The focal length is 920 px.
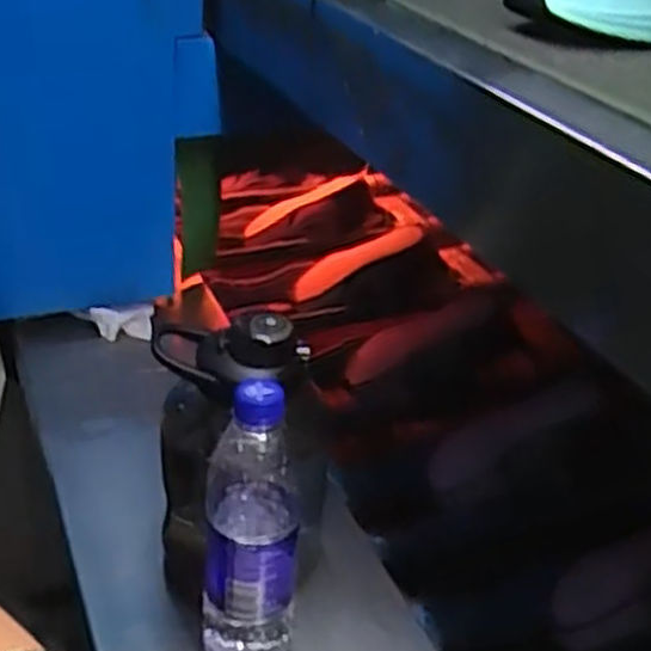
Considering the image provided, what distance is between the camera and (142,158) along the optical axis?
1.066 metres

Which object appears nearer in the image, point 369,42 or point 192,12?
point 369,42

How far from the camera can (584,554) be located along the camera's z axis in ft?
2.754

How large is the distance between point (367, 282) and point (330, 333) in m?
0.083

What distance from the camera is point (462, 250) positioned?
133.5 centimetres

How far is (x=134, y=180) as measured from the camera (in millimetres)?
1100

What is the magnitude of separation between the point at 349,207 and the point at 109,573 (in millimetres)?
752

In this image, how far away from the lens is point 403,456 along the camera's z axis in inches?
37.28

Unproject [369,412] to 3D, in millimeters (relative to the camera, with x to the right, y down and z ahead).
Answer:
(51, 102, 1092)

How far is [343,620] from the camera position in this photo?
71.6cm

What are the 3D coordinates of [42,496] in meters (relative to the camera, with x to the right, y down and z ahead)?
(-0.367, 0.221, 1.182)

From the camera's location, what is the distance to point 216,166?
1.067 metres

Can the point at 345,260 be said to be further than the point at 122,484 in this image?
Yes

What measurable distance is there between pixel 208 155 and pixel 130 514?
1.340 ft

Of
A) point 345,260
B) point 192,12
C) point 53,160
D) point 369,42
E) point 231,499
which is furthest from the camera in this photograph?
point 345,260

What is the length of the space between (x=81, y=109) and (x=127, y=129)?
0.225 ft

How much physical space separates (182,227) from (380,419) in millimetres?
358

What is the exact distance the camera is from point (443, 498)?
909mm

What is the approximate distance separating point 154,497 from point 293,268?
496 mm

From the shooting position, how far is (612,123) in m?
0.486

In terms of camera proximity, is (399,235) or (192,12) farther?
(399,235)

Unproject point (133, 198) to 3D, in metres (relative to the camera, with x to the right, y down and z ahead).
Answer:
(-0.240, -0.158, 1.135)

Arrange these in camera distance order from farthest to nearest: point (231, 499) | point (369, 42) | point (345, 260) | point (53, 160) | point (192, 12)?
point (345, 260)
point (53, 160)
point (192, 12)
point (231, 499)
point (369, 42)
